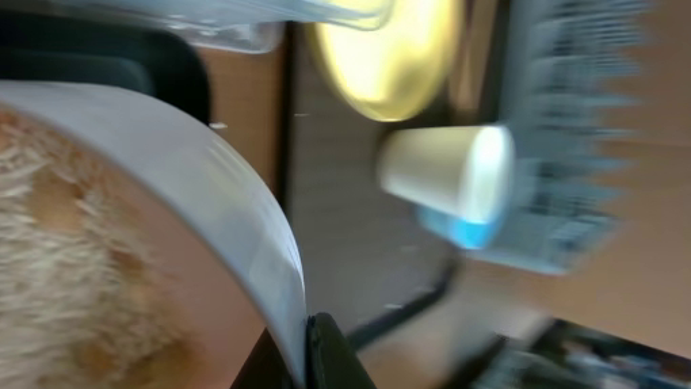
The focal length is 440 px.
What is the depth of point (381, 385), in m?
0.459
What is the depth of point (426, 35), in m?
0.398
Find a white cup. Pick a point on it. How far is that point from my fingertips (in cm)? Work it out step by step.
Where the fingertips would meet: at (292, 335), depth ≈ 9.5 cm
White cup: at (445, 166), depth ≈ 33.0 cm
Forward = object depth - fingertip depth = 33.0 - 9.5 = 23.5 cm
Right of the fingertips ≈ 11.2 cm
Down from the fingertips ≈ -4.4 cm
Distance = √(forward² + right² + down²) = √(23.5² + 11.2² + (-4.4)²) = 26.4 cm
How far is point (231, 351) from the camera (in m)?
0.138
